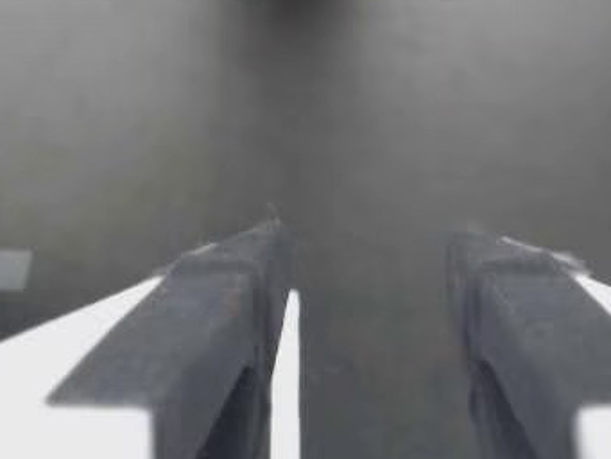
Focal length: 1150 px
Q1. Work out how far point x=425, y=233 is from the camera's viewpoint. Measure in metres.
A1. 0.457 m

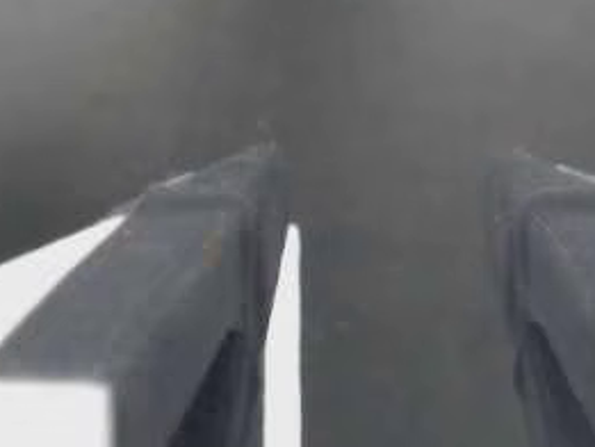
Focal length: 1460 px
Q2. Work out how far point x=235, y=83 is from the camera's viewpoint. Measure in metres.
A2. 0.469 m

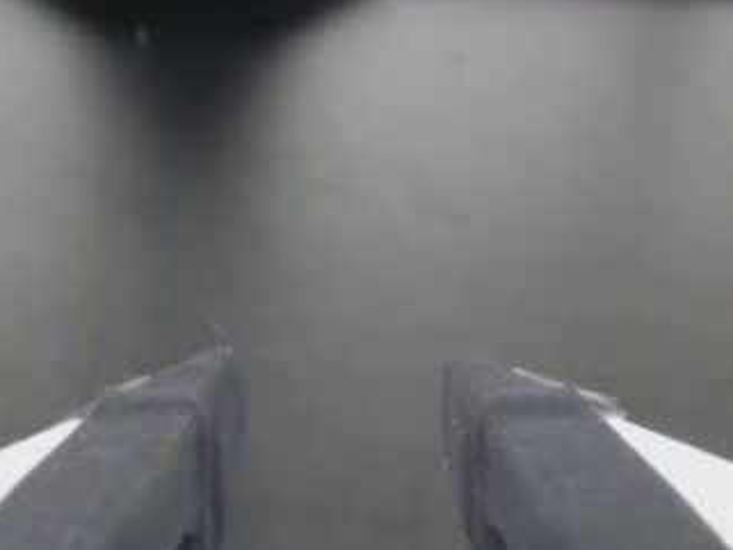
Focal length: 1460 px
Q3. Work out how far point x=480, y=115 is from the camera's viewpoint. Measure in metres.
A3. 0.599 m

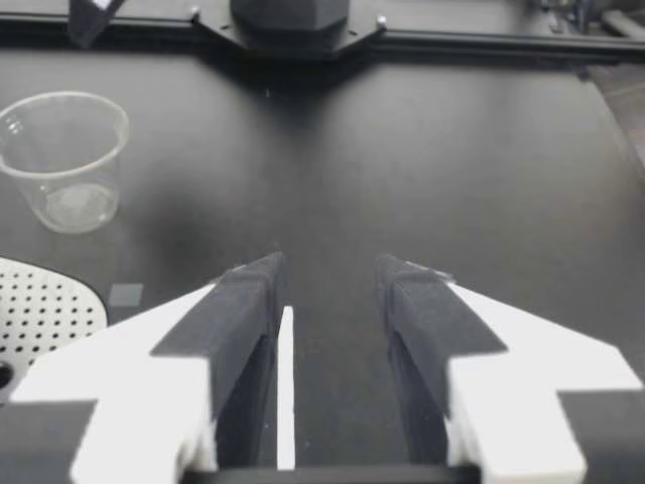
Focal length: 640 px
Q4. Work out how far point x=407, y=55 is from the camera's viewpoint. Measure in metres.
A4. 0.656 m

